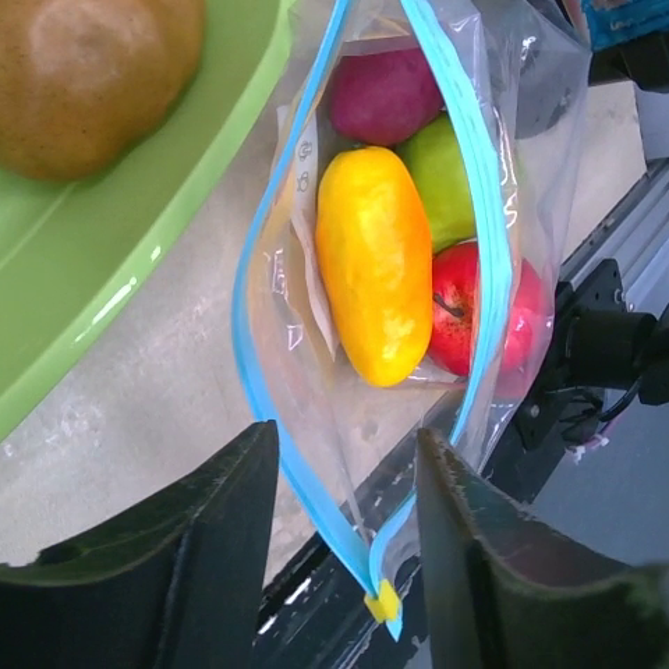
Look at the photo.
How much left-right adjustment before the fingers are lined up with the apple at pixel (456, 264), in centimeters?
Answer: 5.1 right
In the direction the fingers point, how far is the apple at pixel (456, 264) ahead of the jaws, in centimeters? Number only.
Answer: 17.0
